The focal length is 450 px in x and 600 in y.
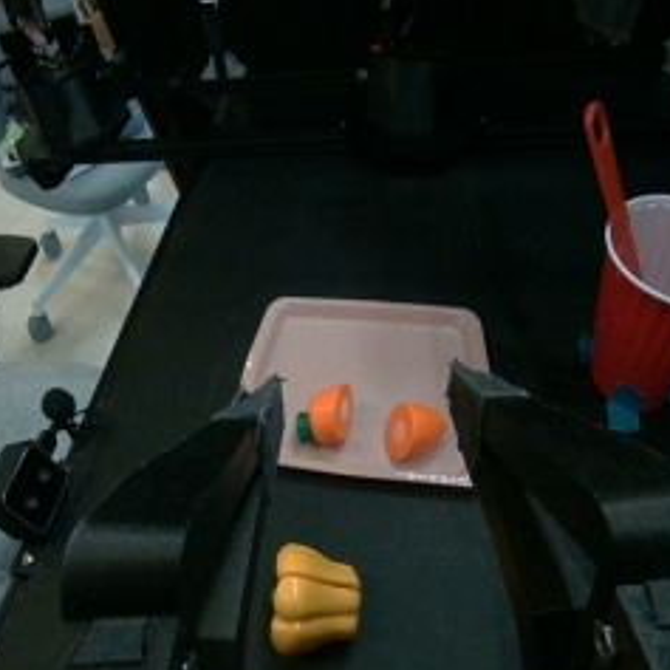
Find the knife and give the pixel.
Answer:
(606, 162)

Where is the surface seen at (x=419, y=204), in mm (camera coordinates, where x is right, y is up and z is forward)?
(107, 122, 556)

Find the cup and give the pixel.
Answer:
(651,289)

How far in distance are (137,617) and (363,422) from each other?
308mm

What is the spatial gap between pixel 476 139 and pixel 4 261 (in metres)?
0.722

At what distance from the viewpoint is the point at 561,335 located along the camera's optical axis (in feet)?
1.359

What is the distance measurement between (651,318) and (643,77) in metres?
0.596

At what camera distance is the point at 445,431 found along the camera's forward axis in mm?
350

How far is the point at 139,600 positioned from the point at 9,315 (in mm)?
1992

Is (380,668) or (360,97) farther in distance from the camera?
(360,97)

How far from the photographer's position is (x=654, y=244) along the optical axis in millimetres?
324

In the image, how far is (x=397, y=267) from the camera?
48.8cm

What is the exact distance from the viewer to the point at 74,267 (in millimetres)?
1644

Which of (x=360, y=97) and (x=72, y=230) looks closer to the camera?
(x=360, y=97)

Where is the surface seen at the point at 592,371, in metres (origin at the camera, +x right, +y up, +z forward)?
(0.221, -0.024, 0.373)

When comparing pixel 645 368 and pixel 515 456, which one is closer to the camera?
pixel 515 456

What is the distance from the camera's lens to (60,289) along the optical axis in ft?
5.698

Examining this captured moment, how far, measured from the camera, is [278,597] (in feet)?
0.849

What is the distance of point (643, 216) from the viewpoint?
12.45 inches
